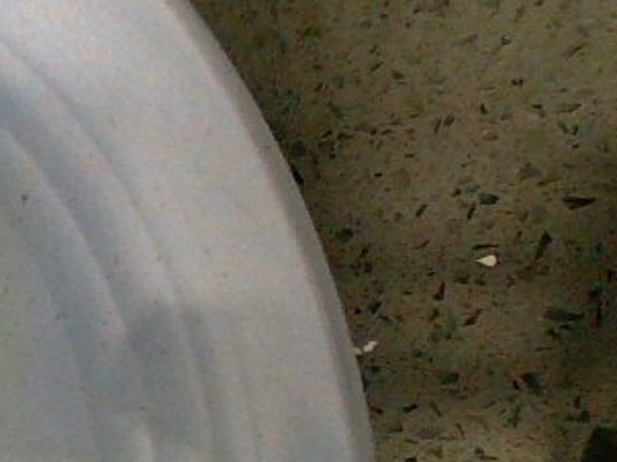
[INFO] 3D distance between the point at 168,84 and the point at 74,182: 20mm
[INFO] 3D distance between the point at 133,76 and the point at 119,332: 34mm
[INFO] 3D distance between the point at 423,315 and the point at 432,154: 22mm
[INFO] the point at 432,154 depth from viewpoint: 117mm
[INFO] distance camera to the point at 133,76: 103mm
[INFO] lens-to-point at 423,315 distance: 116mm
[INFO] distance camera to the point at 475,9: 119mm
